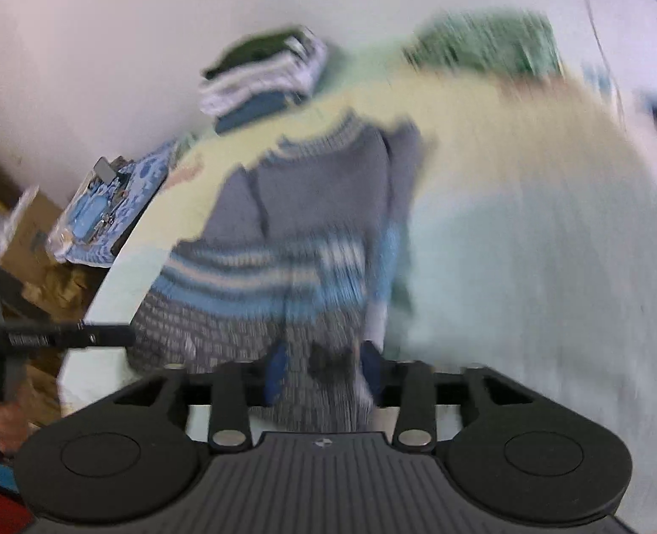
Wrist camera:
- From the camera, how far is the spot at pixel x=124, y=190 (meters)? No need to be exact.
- 0.78 meters
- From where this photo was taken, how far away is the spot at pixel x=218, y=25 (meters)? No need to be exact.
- 0.58 meters
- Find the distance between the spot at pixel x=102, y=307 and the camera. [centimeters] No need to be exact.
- 41 centimeters
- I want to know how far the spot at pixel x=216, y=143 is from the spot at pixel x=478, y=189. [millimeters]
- 529 millimeters
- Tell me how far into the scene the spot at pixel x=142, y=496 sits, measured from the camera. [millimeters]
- 35 millimeters
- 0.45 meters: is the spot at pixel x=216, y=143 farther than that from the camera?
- Yes
